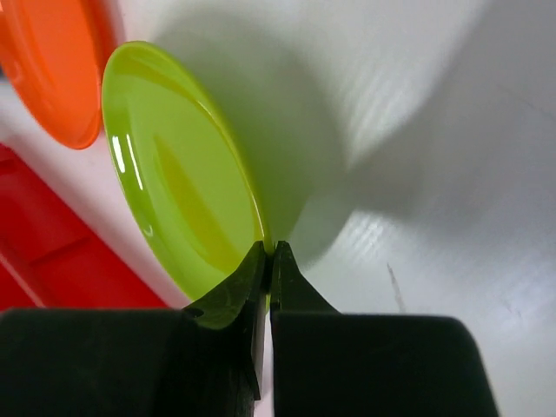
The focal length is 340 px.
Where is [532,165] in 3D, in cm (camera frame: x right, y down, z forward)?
(7.8, -1.3, 10.7)

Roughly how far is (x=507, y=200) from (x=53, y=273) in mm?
337

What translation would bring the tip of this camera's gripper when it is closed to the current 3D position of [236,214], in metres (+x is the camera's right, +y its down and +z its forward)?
(-0.020, -0.015, 0.033)

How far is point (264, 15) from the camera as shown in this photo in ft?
0.459

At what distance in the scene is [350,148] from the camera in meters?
0.142

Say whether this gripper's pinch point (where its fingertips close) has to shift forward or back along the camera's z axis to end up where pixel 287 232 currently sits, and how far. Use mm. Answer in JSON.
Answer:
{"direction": "forward", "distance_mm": 35}

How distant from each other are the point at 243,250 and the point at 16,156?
35.9cm

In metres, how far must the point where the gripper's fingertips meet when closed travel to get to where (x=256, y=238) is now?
0.015

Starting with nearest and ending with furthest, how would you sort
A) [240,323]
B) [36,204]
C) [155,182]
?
[240,323] → [155,182] → [36,204]

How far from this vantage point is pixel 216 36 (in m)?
0.159

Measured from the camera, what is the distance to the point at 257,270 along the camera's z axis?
107mm

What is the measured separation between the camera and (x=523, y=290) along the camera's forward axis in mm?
124

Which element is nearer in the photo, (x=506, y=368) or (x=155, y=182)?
(x=506, y=368)

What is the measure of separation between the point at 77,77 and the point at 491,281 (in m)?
0.278

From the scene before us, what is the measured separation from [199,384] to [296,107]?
0.126m

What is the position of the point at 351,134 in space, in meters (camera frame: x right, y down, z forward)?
(0.027, -0.029, 0.139)

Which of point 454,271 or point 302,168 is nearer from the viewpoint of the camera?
point 454,271

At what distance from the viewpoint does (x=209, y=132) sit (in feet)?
0.563

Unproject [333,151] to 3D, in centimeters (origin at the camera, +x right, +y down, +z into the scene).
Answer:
(2.1, -2.4, 14.8)

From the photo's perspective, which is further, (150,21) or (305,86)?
(150,21)

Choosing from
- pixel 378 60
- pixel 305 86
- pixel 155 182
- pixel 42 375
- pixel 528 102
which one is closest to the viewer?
pixel 42 375

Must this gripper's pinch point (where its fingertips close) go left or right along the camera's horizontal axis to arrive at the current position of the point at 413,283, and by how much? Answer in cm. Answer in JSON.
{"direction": "right", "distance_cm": 6.2}

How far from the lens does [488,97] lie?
0.349 feet

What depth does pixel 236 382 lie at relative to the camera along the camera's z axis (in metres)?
0.063

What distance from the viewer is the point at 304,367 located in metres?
0.030

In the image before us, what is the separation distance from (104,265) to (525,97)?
34.3 cm

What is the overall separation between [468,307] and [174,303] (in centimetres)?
24.9
